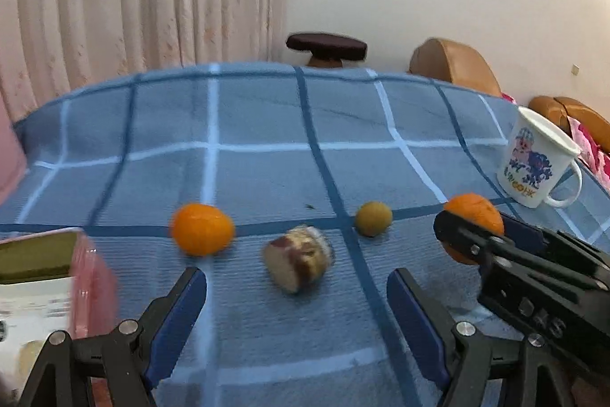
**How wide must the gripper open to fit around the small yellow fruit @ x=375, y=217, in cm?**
3

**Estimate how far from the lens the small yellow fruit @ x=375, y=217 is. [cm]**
19

